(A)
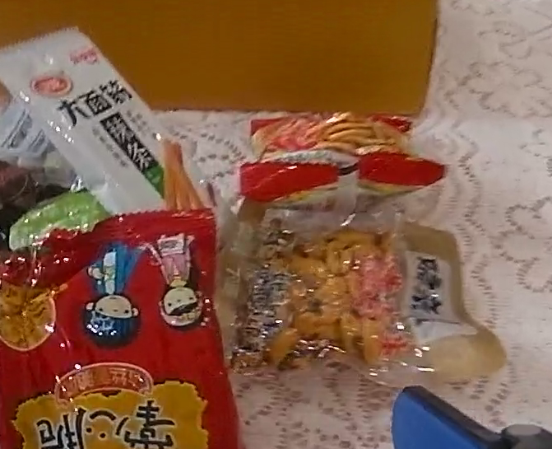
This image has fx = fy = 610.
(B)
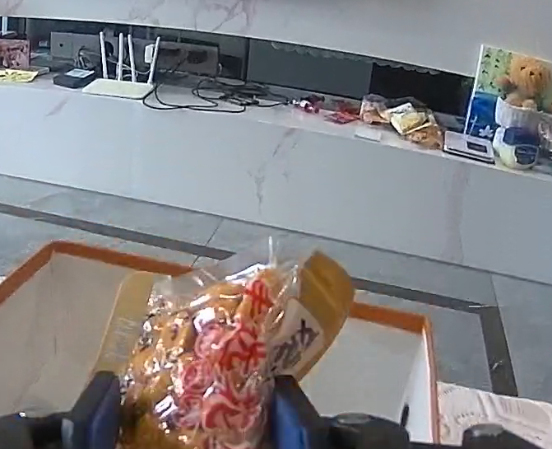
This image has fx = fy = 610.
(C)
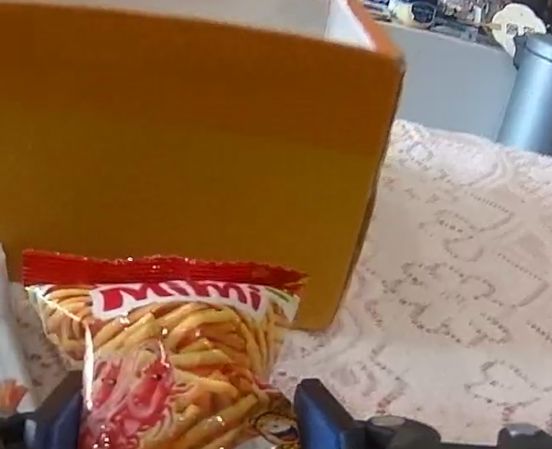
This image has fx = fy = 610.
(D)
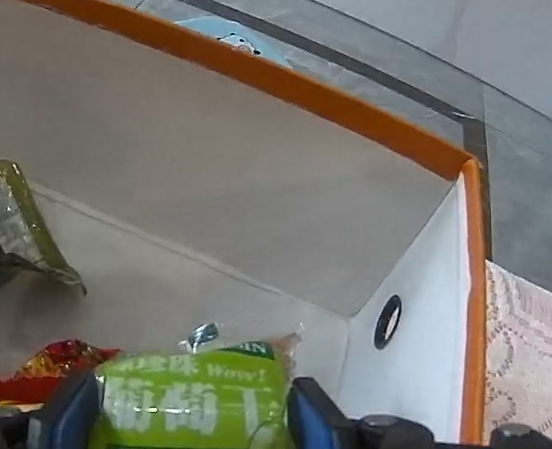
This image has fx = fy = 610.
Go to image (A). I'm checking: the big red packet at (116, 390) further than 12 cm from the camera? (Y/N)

Y

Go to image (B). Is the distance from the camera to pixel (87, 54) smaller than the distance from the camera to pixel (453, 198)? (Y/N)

N

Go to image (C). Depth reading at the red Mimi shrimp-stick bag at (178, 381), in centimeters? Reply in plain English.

12.1 cm, roughly.

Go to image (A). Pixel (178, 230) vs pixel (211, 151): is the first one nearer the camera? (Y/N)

Y

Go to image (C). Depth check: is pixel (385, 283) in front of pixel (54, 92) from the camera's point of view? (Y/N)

N

